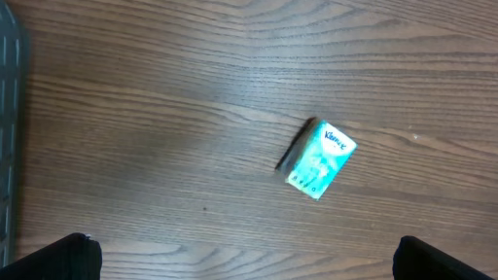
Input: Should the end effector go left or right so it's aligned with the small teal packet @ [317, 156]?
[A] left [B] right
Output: [B]
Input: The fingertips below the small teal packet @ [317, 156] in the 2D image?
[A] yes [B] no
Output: [A]
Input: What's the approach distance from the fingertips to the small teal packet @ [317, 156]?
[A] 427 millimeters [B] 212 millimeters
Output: [B]
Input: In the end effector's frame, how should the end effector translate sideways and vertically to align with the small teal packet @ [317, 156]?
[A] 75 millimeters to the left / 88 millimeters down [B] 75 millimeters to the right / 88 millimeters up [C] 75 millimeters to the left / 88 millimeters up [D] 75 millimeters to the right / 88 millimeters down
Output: [D]
